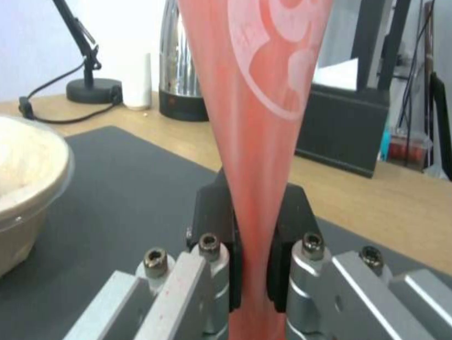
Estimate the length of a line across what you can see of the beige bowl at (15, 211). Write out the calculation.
True size: about 13.3 cm
Endpoints: (15, 118), (15, 265)
Size in the image = 265 - 118 = 147 px
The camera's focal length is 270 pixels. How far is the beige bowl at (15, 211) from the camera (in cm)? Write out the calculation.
Depth = focal length * true size / size in the image = 270 * 13.3 / 147 = 24.4 cm
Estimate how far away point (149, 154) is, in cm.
43.7
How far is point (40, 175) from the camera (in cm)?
23.9
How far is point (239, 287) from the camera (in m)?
0.101
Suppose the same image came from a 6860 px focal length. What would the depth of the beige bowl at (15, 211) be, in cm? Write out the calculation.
Depth = focal length * true size / size in the image = 6860 * 13.3 / 147 = 620.7 cm
